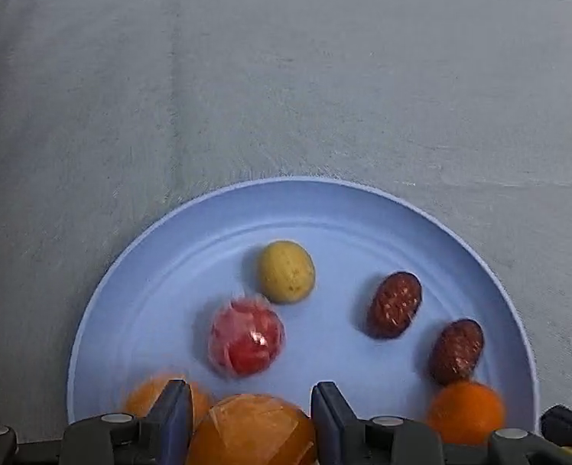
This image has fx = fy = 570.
1. Would the round pale-blue plastic plate at (148,295) be more than 20 inches from the camera in this shot? Yes or no?
No
2. Distance of the wrapped red fruit at (245,336) from the lens? (Unit: inches) Reply in plain English.
I'd estimate 8.9 inches.
3. From the camera, how far is the grey fabric sofa seat at (423,104)? (Unit: inches) Reply in plain English.
I'd say 13.3 inches.
4. The wrapped orange at (248,463) vs pixel (412,337), which is nearer the lens? Reply in plain English.
The nearer one is the wrapped orange at (248,463).
5. Is pixel (385,279) or is pixel (59,121) the farther one from the camera? Reply in plain English.
Pixel (59,121).
6. Estimate depth: pixel (102,261). (Unit: inches) Reply in plain English.
That's 10.3 inches.
7. Calculate the distance from the grey fabric sofa seat at (423,104) to the wrapped orange at (248,463). (Unit: inches) Reply in plain English.
It comes to 10.6 inches.
